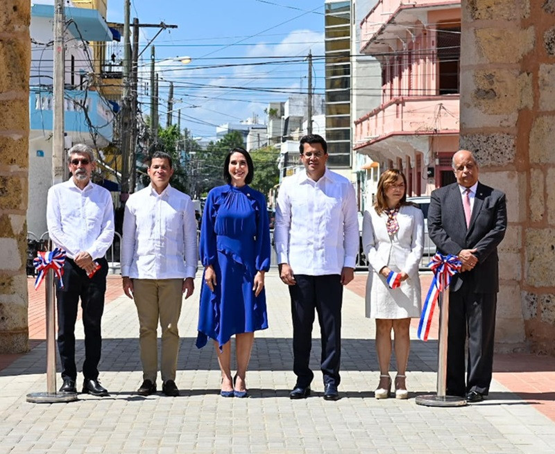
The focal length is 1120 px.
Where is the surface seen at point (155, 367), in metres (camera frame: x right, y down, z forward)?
(-1.02, 1.18, 9.40)

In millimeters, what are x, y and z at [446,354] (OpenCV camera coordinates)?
(1370, 1036, 9086)

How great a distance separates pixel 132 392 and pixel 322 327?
67.2 inches

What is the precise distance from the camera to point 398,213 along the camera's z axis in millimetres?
9312

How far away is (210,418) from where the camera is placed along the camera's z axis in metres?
8.34

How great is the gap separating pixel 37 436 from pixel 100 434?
0.43 metres

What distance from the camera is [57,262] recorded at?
354 inches

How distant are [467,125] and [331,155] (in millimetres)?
55677

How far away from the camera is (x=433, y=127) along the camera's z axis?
117ft

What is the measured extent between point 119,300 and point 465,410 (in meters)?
11.2

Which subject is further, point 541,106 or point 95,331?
point 541,106

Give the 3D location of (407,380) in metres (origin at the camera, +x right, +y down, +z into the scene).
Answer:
(1.19, 1.41, 10.22)

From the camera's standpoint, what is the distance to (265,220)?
30.5 feet

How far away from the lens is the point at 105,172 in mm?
51469

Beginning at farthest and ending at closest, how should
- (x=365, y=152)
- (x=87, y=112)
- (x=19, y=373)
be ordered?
(x=365, y=152)
(x=87, y=112)
(x=19, y=373)

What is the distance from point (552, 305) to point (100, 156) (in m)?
34.2

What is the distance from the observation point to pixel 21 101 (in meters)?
11.7

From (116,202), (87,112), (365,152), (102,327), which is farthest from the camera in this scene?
(116,202)

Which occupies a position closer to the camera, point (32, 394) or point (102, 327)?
point (32, 394)

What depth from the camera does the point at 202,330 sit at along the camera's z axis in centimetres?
927

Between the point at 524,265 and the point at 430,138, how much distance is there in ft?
80.9

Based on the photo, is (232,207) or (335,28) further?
(335,28)

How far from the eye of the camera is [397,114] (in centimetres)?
3697
